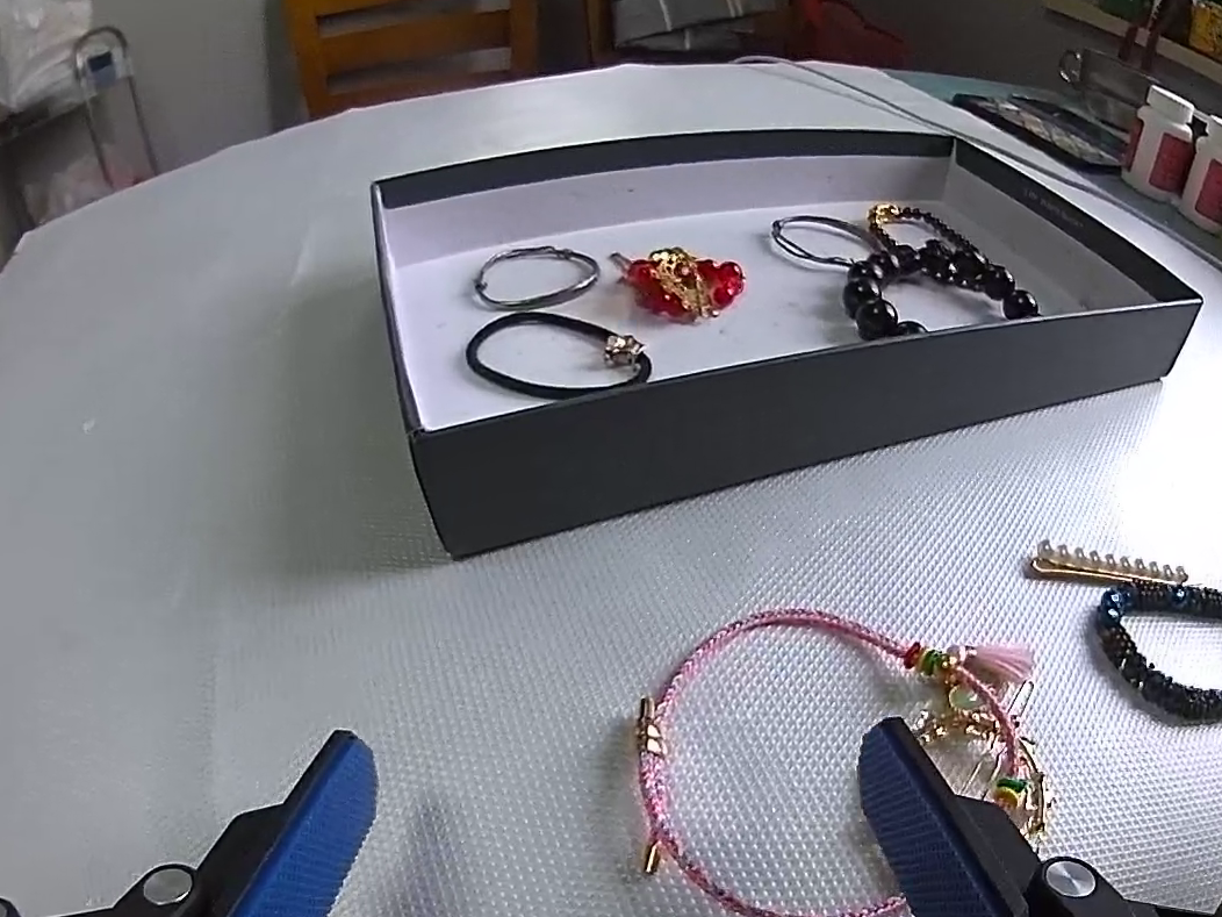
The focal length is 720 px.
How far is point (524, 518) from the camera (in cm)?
16.9
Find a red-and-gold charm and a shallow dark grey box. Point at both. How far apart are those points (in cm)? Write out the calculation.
Red-and-gold charm: at (678, 286), depth ≈ 23.3 cm
Shallow dark grey box: at (531, 470), depth ≈ 15.8 cm
Gap across the image ≈ 8.3 cm
Depth gap = 23.3 - 15.8 = 7.5 cm
Total distance = √(gap across the image² + depth gap²) = √(8.3² + 7.5²) = 11.2 cm
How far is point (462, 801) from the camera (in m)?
0.134
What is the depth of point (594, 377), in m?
0.217
